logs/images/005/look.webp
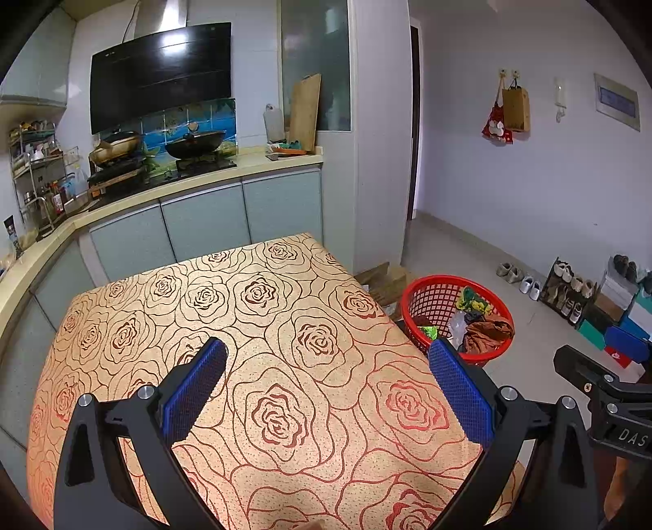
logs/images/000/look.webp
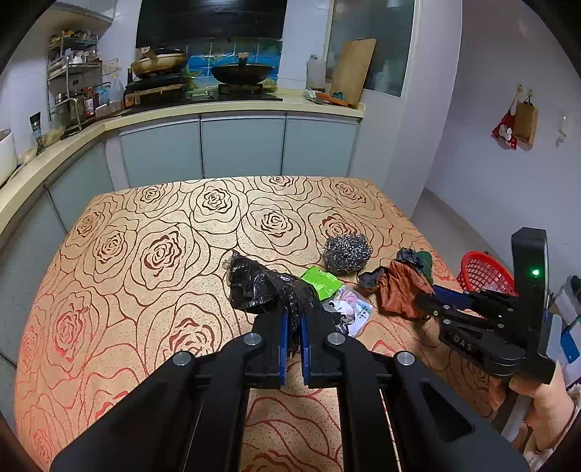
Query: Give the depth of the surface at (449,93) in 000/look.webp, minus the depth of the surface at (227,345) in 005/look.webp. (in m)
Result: 0.339 meters
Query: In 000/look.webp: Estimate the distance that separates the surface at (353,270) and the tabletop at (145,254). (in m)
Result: about 0.273 meters
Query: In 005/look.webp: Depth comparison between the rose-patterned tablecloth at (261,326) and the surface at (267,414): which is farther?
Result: the rose-patterned tablecloth at (261,326)
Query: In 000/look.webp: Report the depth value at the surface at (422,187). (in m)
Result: about 1.012 meters
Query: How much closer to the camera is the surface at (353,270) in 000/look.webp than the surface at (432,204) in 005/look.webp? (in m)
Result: 1.981 meters
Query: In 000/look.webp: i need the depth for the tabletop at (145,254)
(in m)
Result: about 0.259 meters
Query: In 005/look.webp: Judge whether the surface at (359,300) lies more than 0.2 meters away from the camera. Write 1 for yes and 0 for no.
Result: 1
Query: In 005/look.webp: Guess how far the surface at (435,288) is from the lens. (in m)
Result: about 0.456 meters
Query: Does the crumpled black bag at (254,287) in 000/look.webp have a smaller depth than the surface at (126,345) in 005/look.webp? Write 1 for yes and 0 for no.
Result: 1
